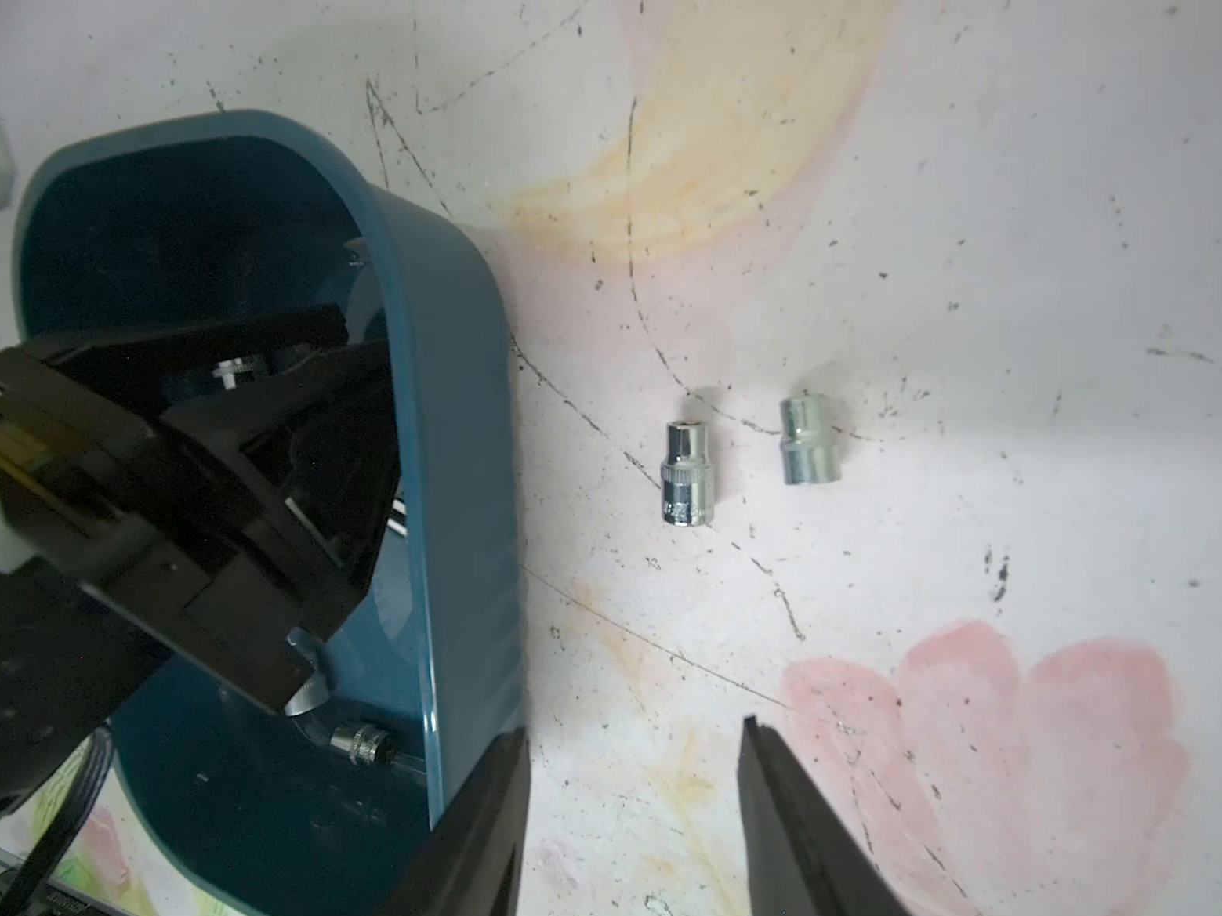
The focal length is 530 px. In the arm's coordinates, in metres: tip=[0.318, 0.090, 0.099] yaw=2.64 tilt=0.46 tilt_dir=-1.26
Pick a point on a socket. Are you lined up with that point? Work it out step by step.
Socket: pixel (687, 472)
Where the gripper would land: (718, 581)
Offset right in the picture ~ -0.008 m
Offset up in the picture ~ 0.037 m
Picture right, in the arm's axes = (cos(yaw), sin(yaw)) = (cos(2.64), sin(2.64)) = (-0.877, 0.481)
Picture up, in the arm's axes = (-sin(yaw), cos(yaw)) = (-0.481, -0.877)
Move = offset right * picture right + offset up * picture up = -0.008 * (-0.877, 0.481) + 0.037 * (-0.481, -0.877) = (-0.011, -0.036) m
Goal = tip + move = (0.318, 0.090) + (-0.011, -0.036) = (0.307, 0.054) m
Length of the move = sqrt((-0.011)**2 + (-0.036)**2) = 0.038 m
Lined up (within 0.02 m)? 0.038 >= 0.02, so no
